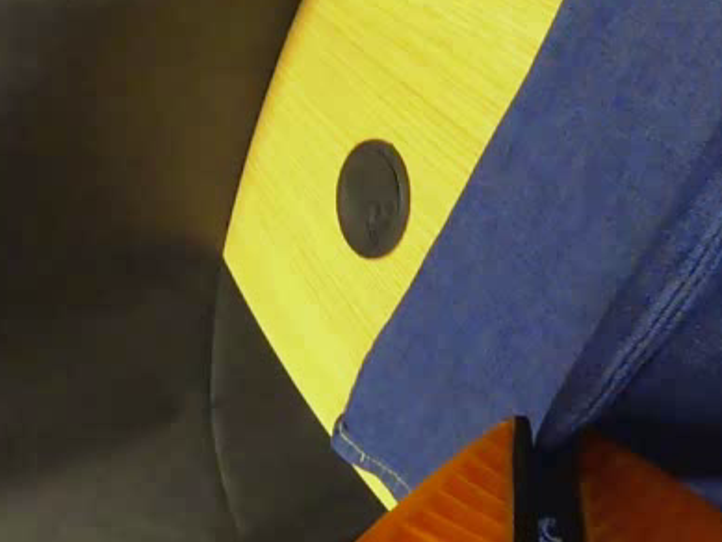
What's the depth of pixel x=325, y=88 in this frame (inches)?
The camera is 11.1 inches from pixel x=325, y=88.

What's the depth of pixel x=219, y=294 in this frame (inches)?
The camera is 17.6 inches from pixel x=219, y=294.

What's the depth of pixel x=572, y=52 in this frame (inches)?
The camera is 6.0 inches from pixel x=572, y=52.

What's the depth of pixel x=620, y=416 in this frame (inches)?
The camera is 5.5 inches from pixel x=620, y=416.

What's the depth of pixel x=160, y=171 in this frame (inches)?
The camera is 14.0 inches from pixel x=160, y=171.

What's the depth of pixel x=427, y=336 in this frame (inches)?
The camera is 8.5 inches from pixel x=427, y=336.

